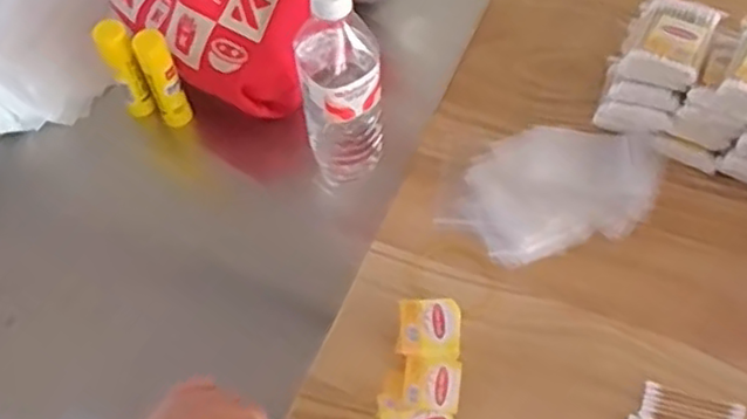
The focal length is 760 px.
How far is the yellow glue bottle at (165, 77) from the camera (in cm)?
75.1
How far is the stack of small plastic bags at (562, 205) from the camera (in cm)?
66.9
